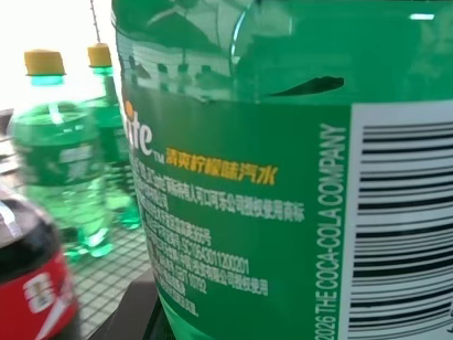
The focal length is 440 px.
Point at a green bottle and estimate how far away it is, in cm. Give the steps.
Location: (121, 202)
Edge pixels: (92, 47), (127, 228)
Apparent size = sqrt((127 - 92)**2 + (228 - 47)**2) = 184 px
Physical size ~ 15.2 cm
Distance = focal length * physical size / apparent size = 440 * 15.2 / 184 = 36.3 cm
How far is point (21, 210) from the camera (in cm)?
17.7
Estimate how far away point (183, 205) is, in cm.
5.5
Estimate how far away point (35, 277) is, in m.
0.17
